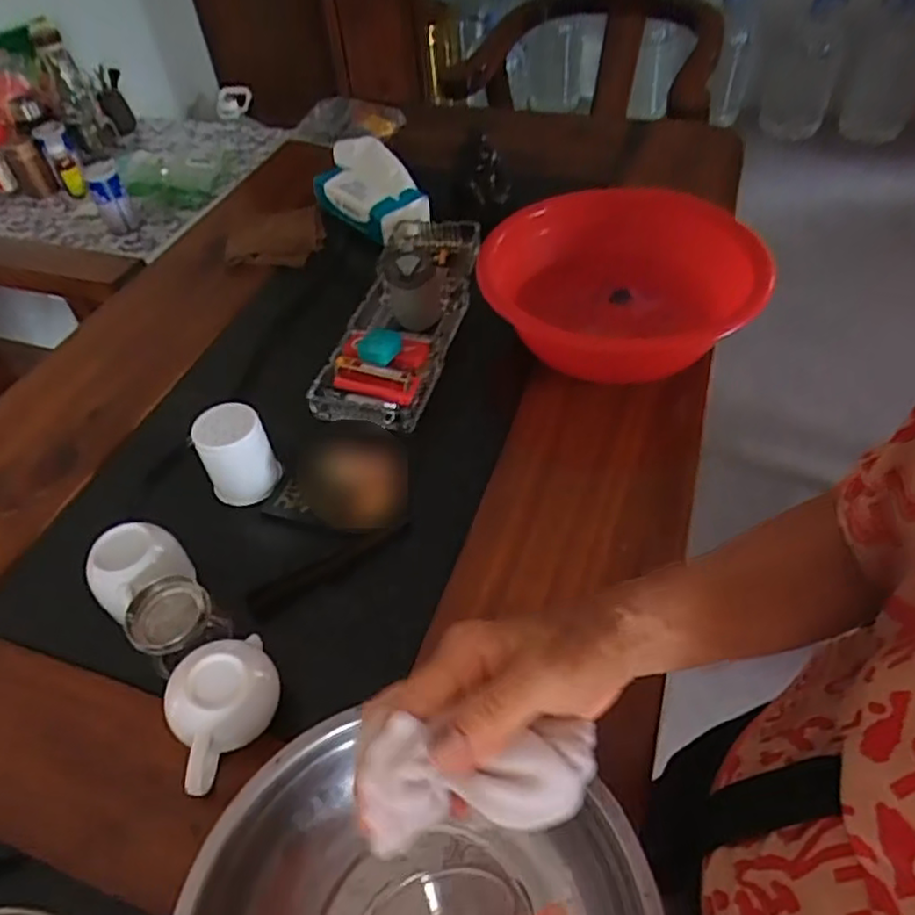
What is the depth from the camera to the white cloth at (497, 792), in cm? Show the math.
Edge pixels: (356, 775), (595, 775)
Real size parallel to the image plane ≈ 9.3 cm
Size in the image = 595 - 356 = 239 px
Focal length ≈ 680 px
Depth = focal length * real size / size in the image = 680 * 9.3 / 239 = 26.5 cm
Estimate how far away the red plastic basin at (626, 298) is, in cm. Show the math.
Edge pixels: (476, 280), (774, 280)
Real size parallel to the image plane ≈ 33.4 cm
Size in the image = 774 - 476 = 298 px
Depth = focal length * real size / size in the image = 680 * 33.4 / 298 = 76.2 cm
